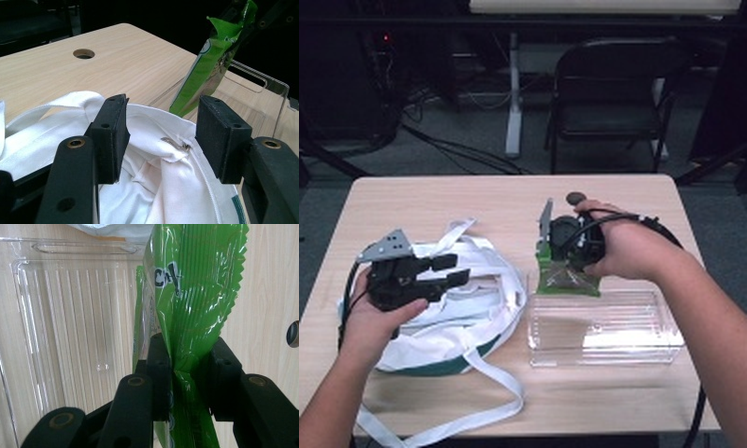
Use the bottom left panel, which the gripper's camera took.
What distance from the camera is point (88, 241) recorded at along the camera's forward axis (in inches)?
9.19

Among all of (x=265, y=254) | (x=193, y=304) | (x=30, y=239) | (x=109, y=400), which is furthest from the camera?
(x=265, y=254)

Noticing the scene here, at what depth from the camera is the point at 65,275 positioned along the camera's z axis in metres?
0.23

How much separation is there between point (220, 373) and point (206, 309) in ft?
0.07

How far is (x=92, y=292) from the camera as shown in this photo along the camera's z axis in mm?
244

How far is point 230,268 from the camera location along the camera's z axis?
0.214 feet

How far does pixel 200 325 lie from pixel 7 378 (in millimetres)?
245

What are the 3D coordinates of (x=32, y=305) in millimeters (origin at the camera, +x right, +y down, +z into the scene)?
(-125, -33, 231)

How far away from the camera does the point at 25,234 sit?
21.8cm

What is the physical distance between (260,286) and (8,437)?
15.26 inches

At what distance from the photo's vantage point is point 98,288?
0.803ft

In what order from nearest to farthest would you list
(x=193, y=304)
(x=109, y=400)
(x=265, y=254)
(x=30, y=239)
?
1. (x=193, y=304)
2. (x=30, y=239)
3. (x=109, y=400)
4. (x=265, y=254)

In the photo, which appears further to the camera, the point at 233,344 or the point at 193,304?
the point at 233,344

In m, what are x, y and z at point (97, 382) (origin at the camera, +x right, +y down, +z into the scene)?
(-0.064, 0.058, 0.265)

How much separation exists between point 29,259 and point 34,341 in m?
0.09

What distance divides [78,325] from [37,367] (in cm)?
6.6

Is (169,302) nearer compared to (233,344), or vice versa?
(169,302)

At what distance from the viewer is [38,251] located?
0.22 metres

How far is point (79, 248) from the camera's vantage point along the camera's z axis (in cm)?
23.3

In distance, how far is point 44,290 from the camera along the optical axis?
0.760 feet

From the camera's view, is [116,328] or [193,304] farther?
[116,328]

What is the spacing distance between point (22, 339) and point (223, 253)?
0.773ft

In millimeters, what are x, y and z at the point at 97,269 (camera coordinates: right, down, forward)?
(-58, -76, 241)
